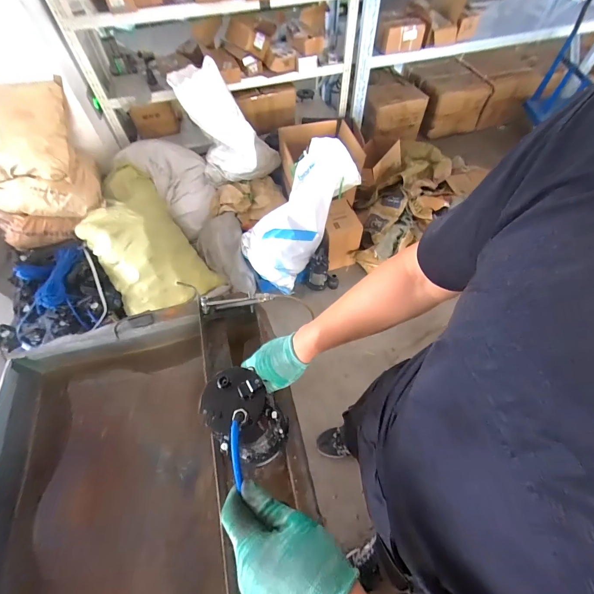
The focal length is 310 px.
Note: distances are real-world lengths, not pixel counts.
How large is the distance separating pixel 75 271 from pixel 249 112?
137.6 cm

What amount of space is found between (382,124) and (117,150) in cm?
165.6

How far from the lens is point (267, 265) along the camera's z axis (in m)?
1.443

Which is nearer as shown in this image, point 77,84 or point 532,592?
point 532,592

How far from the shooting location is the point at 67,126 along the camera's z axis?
1.351m

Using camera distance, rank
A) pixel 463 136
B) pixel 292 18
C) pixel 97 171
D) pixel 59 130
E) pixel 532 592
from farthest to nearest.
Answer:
pixel 463 136
pixel 292 18
pixel 97 171
pixel 59 130
pixel 532 592

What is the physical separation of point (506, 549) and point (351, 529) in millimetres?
1112

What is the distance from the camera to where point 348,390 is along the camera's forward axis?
53.98 inches

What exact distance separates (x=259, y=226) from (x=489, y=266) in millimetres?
1281

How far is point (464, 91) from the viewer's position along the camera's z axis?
2.091 metres

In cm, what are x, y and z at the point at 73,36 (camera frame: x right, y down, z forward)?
(-99.0, -115.5, 131.2)

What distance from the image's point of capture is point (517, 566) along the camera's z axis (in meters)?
0.224

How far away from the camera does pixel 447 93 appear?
2.084 metres

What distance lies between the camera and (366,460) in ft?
1.502

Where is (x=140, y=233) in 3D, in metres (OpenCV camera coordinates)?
(-0.708, -0.288, 1.375)

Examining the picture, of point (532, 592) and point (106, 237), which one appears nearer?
point (532, 592)

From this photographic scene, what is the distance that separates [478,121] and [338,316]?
242.5cm

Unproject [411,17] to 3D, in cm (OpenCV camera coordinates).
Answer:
(61.8, -150.5, 159.9)

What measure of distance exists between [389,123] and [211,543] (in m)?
2.332

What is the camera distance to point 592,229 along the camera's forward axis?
0.606ft

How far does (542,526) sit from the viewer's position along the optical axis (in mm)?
202

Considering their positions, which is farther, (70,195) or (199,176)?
(199,176)

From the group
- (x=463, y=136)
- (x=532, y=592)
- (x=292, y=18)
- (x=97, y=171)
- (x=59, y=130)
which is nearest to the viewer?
(x=532, y=592)
